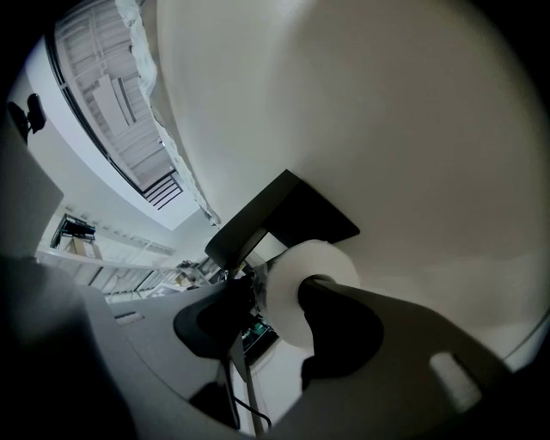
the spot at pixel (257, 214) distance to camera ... 107 mm.
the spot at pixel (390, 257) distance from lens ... 102 mm.
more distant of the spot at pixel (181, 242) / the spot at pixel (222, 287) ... The spot at pixel (181, 242).
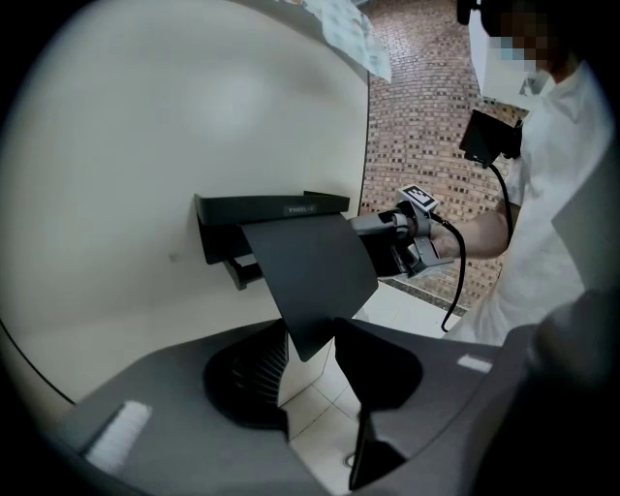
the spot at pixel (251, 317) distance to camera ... 263 mm.
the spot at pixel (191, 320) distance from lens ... 181 mm.
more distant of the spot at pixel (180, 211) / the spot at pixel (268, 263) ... The spot at pixel (180, 211).
